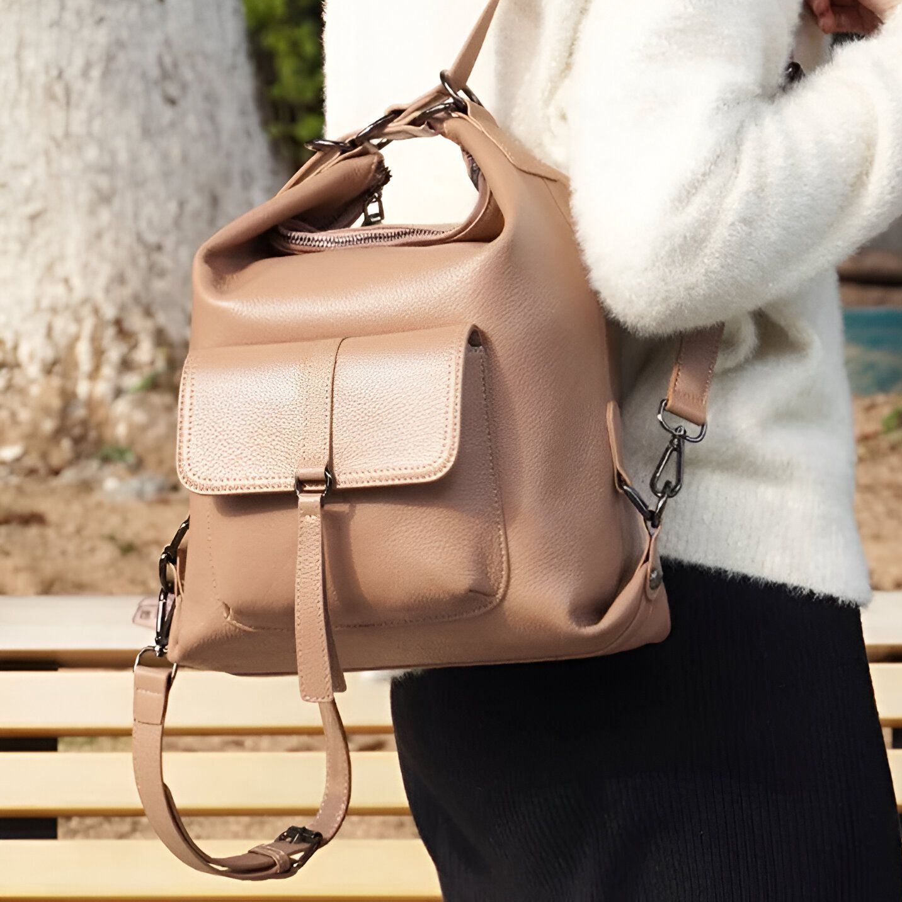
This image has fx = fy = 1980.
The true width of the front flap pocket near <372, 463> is 7.5 inches.
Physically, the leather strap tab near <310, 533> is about 8.1 inches in length.
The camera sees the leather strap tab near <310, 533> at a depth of 44.9 inches.
